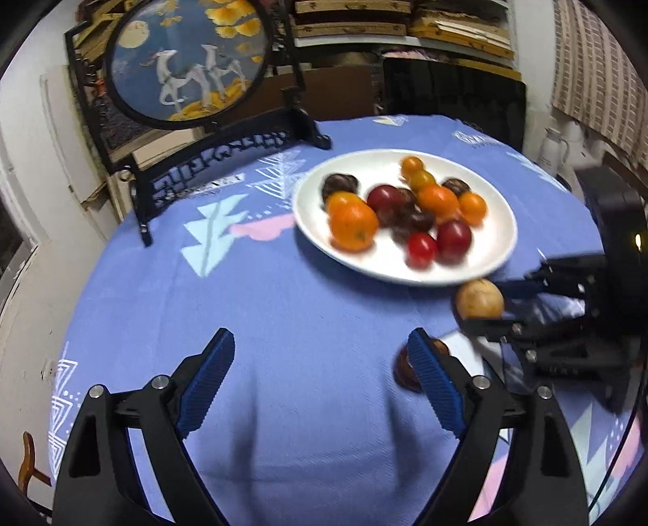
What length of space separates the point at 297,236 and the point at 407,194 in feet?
0.437

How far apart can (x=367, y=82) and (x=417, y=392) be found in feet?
4.080

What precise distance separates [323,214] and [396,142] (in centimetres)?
30.2

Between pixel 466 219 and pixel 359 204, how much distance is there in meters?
0.130

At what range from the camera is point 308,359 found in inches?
7.03

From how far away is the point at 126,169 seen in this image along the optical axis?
0.956 ft

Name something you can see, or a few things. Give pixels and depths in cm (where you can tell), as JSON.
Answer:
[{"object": "blue patterned cloth", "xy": [263, 307], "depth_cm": 21.7}, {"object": "brown fruit", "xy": [405, 366]}, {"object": "round painted screen", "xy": [186, 60]}, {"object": "yellow fruit", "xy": [479, 299], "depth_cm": 16.1}]

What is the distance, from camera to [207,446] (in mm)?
132

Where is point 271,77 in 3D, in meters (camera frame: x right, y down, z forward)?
(-0.224, -0.859, 0.876)

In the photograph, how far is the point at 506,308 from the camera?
0.584ft

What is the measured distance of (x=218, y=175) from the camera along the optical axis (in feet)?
1.401

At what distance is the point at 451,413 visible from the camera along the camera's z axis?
0.064m

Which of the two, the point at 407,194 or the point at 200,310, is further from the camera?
the point at 407,194

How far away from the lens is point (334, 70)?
34.70 inches

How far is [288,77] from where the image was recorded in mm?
886

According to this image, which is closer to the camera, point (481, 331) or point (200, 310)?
point (481, 331)

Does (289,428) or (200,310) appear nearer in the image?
(289,428)

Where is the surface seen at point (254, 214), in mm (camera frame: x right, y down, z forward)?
(-87, -69, 319)
